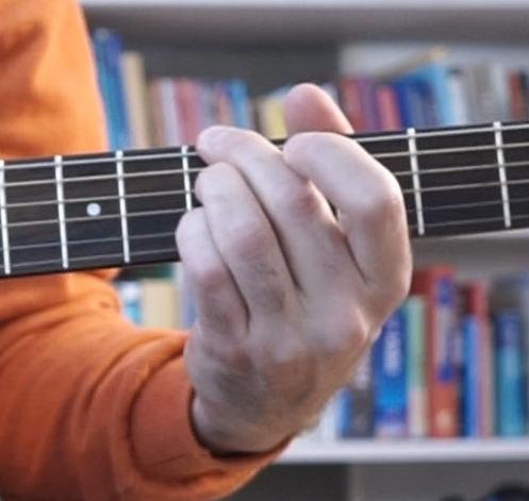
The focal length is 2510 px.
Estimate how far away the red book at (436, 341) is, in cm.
171.4
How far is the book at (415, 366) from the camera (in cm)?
170.4
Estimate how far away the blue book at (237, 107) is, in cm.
172.8
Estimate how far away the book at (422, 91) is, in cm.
177.1
